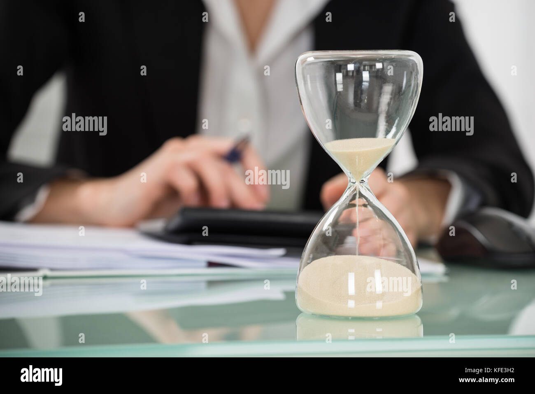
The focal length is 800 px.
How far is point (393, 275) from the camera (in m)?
0.43
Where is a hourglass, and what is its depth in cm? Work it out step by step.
Location: (357, 219)
Opposite edges: (357, 52), (359, 315)
Size in the image = sqrt((359 - 357)^2 + (315 - 52)^2) = 263 px
Actual size ≈ 14.0 cm
Distance = focal length * actual size / size in the image = 800 * 14.0 / 263 = 42.6 cm
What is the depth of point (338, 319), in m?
0.42
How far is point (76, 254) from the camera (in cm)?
52.3
